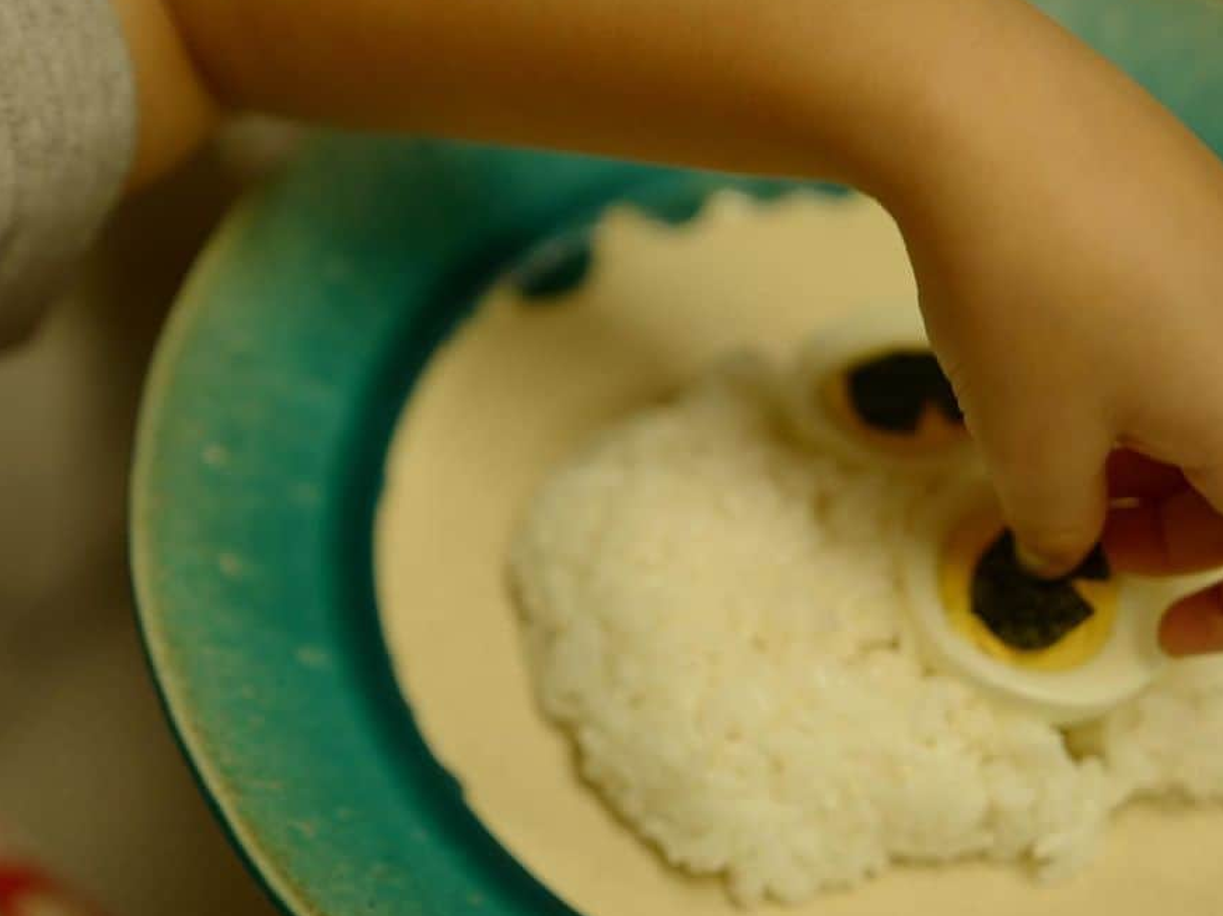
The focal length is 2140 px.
**Question:** How far away does the yellow yolk located at (993, 643) sit from the point where this was shot, in centimeters?
**Answer:** 31.8 centimetres

**Question:** Give me the range from the camera to the boiled egg slice located at (1027, 615). Answer in centimeters.
**Answer:** 31.5 centimetres

**Question:** Judging from the image, how far is the egg white ring located at (1033, 685) from the boiled egg slice located at (1027, 615), in centimeters?
**Answer:** 1.0 centimetres

**Question:** From the camera, how far is the black seaweed piece located at (1031, 597), in centimeters?
**Answer:** 31.6 centimetres

**Question:** what is distance of the egg white ring located at (1033, 685) to the camera
Answer in centimeters.
**Answer:** 31.5 centimetres

**Question:** Could you estimate how far the spot at pixel (703, 635) is from the camera, in centimeters?
**Answer:** 32.5 centimetres

